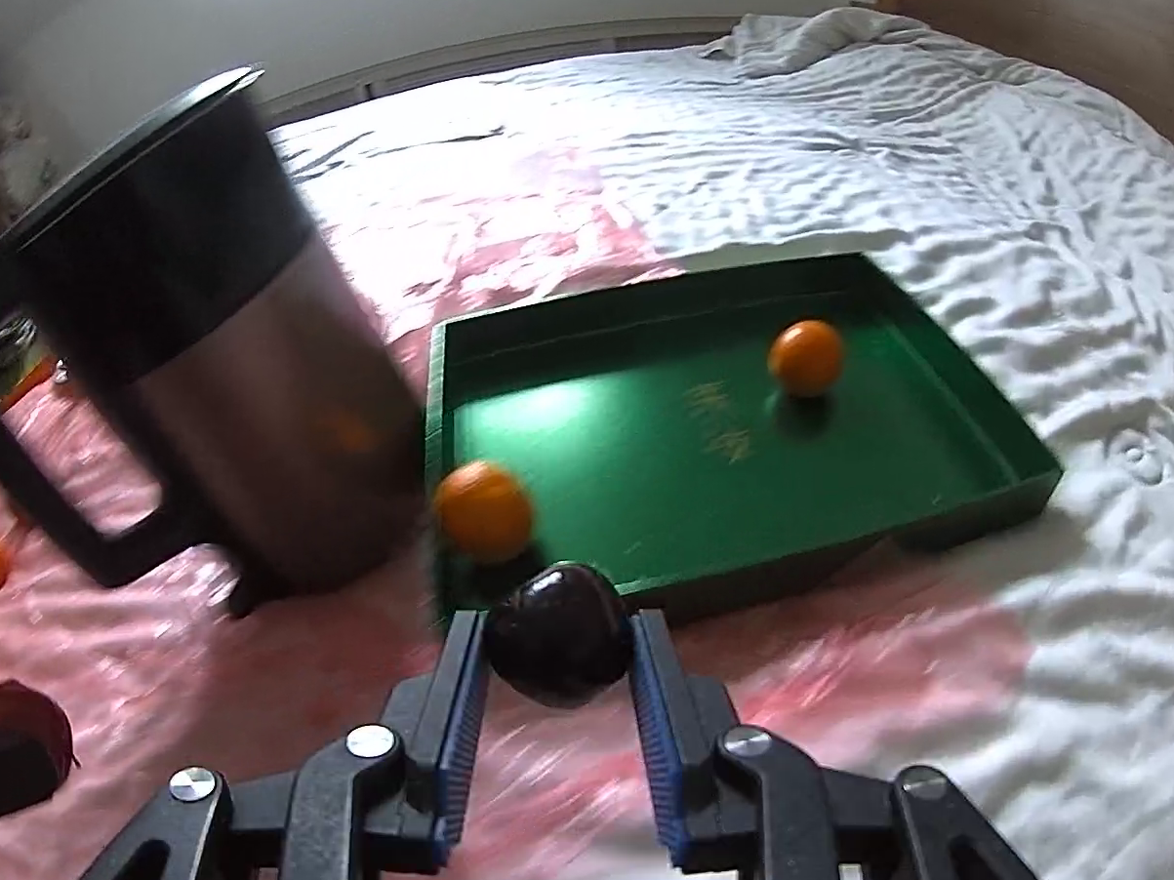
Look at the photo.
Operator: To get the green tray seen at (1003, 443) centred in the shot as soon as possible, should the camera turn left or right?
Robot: right
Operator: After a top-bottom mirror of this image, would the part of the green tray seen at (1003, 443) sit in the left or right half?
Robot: right
